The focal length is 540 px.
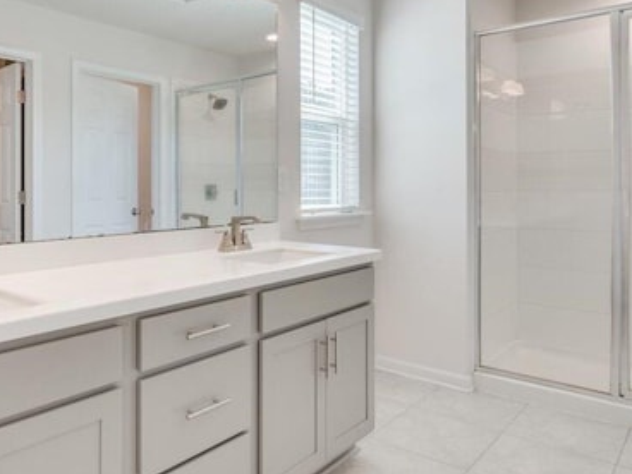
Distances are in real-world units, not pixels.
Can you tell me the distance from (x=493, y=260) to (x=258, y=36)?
6.16ft

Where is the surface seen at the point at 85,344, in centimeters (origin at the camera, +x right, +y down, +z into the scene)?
(-52, 24, 120)

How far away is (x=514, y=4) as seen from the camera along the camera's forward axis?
369 centimetres

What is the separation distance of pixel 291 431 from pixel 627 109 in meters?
2.34

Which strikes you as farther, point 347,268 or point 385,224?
point 385,224

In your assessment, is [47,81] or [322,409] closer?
[47,81]

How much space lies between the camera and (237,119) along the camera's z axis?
2.33 metres

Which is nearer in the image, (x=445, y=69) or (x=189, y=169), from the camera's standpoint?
(x=189, y=169)

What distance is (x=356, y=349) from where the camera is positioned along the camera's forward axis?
216 cm

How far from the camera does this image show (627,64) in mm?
2826

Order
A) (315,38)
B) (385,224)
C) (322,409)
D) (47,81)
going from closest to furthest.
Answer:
1. (47,81)
2. (322,409)
3. (315,38)
4. (385,224)

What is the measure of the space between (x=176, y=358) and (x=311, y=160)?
63.7 inches

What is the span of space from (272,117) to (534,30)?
1719 mm

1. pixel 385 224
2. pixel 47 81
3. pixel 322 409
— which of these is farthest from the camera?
pixel 385 224

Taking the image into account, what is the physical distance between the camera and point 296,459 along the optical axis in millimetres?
1879

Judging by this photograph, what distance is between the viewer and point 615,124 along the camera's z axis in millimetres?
2879

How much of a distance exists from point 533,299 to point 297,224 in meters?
1.71

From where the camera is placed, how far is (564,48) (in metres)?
3.15

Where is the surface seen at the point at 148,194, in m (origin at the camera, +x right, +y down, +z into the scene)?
(-0.63, -0.16, 1.98)

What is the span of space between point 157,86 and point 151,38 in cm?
19

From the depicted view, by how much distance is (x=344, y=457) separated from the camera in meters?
2.27

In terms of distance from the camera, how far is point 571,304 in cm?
338

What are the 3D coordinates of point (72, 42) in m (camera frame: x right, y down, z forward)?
(-0.82, -0.66, 1.70)
